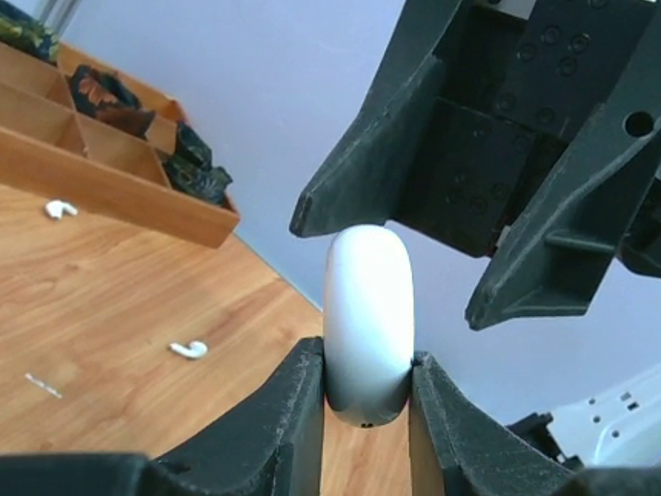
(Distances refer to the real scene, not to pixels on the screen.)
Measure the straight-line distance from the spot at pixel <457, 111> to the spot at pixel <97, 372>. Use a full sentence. The actual distance between the spot at pixel <457, 111> and the spot at pixel <97, 372> is close to 33.1cm.
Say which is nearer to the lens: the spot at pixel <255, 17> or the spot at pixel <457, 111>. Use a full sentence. Of the spot at pixel <457, 111> and the spot at pixel <255, 17>, the one nearer the lens is the spot at pixel <457, 111>.
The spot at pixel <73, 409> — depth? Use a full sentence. The camera sees the spot at pixel <73, 409> at a depth of 39.3cm.
